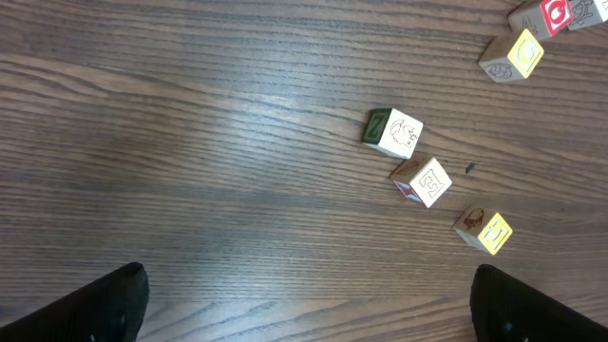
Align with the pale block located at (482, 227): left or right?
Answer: I'm going with right.
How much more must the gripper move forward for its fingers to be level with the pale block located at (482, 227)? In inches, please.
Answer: 6.0 in more.
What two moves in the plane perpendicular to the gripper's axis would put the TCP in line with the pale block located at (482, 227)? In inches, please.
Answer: Go 6.2 in right and 3.6 in down.
